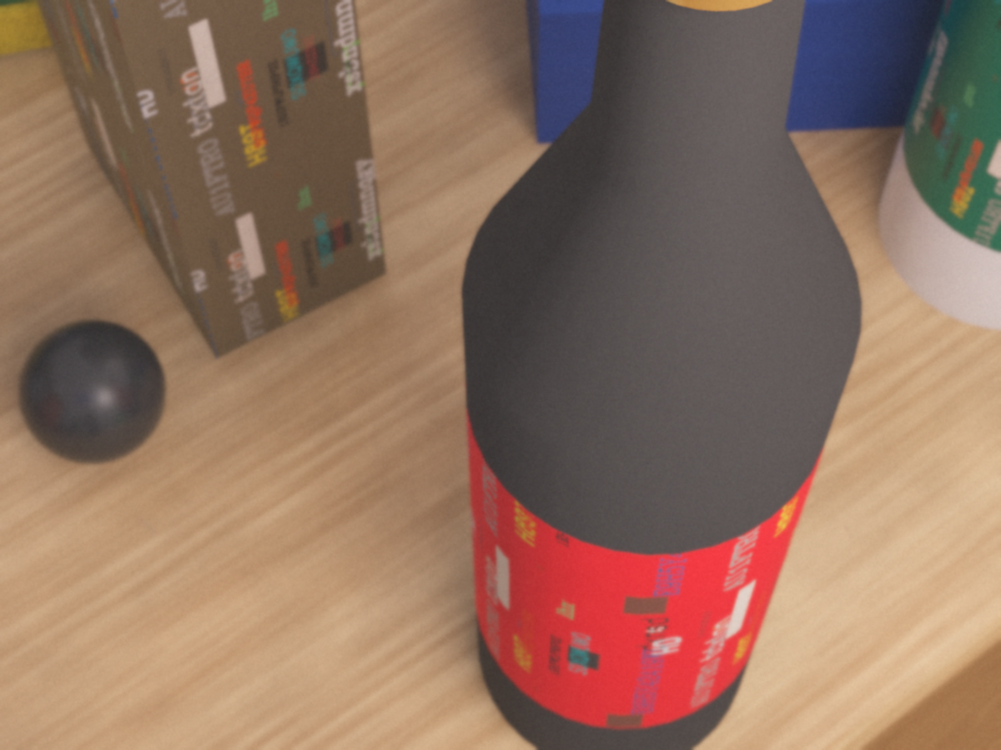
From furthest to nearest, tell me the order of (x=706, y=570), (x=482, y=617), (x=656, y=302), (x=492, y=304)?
(x=482, y=617), (x=706, y=570), (x=492, y=304), (x=656, y=302)

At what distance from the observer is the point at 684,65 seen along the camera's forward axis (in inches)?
9.81

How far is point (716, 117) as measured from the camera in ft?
0.848

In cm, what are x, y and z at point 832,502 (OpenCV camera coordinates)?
(9.8, 3.8, 51.4)

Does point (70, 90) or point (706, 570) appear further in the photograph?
point (70, 90)

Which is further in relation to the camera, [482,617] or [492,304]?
[482,617]

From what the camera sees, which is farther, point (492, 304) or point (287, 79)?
point (287, 79)

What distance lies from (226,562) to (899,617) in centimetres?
19.4

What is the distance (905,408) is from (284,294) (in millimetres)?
192

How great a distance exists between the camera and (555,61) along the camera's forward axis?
0.541m

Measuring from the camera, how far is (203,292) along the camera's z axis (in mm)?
505

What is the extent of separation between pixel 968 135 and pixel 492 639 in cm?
19.1

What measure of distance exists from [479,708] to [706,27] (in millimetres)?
282

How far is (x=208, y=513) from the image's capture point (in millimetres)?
513

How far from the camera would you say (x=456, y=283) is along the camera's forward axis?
21.71 inches

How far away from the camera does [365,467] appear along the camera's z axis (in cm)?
52.0

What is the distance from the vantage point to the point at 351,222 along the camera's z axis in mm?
518

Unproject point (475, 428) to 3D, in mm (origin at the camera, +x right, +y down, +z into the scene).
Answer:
(-5, 11, 350)

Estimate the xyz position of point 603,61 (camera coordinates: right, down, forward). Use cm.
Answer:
(1.6, -4.8, 26.4)

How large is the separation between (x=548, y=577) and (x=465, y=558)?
0.454ft

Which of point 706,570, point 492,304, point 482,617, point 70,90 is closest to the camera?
point 492,304

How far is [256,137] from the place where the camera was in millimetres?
462
